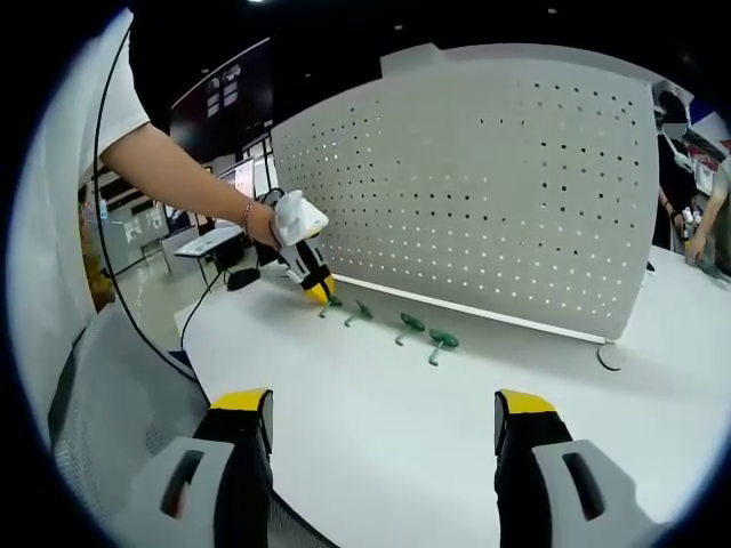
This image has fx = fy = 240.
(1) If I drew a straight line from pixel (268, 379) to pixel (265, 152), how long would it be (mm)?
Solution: 5766 millimetres
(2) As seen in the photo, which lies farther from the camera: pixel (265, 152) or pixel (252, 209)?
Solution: pixel (265, 152)
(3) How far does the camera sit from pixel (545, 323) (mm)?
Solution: 292 millimetres
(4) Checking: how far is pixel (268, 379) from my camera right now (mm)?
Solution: 277 millimetres
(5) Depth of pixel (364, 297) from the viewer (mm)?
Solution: 449 millimetres
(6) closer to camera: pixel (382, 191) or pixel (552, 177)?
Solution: pixel (552, 177)
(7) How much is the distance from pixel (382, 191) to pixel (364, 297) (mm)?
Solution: 195 millimetres
